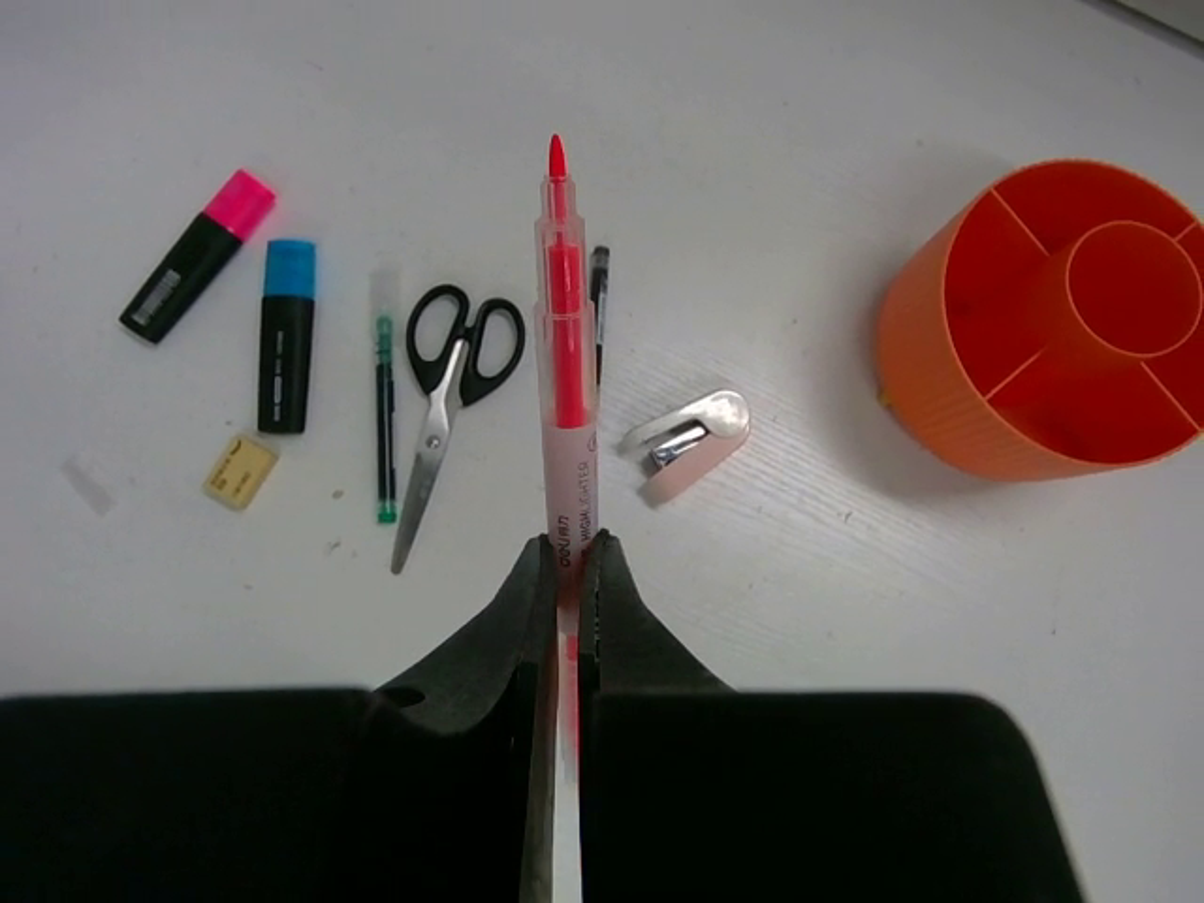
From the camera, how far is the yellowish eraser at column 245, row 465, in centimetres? Depth: 38 cm.
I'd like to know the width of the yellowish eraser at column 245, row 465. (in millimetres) About 25 mm, judging by the image.
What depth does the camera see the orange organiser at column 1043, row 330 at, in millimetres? 328 mm or so.
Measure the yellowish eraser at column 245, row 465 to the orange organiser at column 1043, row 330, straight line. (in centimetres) Looks like 39 cm.
